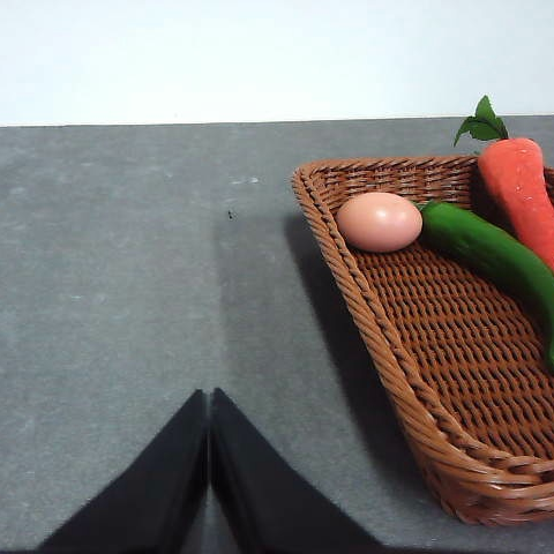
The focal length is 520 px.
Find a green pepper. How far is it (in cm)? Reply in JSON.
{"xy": [453, 230], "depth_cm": 37.0}
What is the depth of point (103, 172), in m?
0.58
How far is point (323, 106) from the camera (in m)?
0.72
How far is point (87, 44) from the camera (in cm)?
66.0
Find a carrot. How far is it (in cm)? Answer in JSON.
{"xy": [509, 164], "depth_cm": 37.5}
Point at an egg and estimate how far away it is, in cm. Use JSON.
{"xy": [376, 222], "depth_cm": 37.6}
